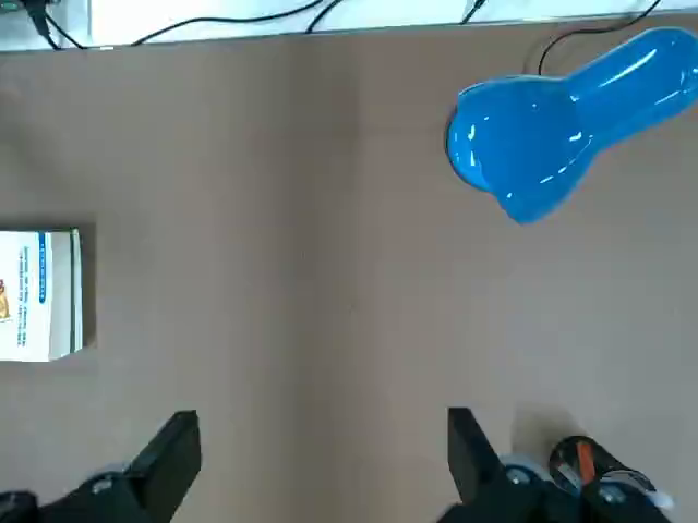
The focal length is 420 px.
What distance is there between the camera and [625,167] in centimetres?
57.2

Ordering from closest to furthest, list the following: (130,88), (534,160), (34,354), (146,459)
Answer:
(146,459), (534,160), (34,354), (130,88)

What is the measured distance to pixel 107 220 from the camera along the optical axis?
0.586 metres

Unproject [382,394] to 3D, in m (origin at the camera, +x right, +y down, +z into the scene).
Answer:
(0.044, 0.184, 0.588)

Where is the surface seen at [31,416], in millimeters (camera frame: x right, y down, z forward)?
(-455, 219, 598)

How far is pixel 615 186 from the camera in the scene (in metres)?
0.573

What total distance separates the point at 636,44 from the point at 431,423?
495mm

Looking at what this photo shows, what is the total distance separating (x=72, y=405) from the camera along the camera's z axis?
1.955 feet

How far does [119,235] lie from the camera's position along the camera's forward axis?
587 millimetres

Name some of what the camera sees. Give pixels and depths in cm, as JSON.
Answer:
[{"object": "pen cup", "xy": [584, 463], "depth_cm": 53.6}]

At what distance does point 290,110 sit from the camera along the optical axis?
577 mm

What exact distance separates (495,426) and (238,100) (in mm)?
576

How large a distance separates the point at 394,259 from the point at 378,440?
0.255 m

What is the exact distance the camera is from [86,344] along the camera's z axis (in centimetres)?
59.3

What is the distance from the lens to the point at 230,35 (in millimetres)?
575

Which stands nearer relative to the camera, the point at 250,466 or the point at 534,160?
the point at 534,160

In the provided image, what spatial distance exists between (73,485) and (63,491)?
17 mm

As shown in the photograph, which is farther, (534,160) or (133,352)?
(133,352)
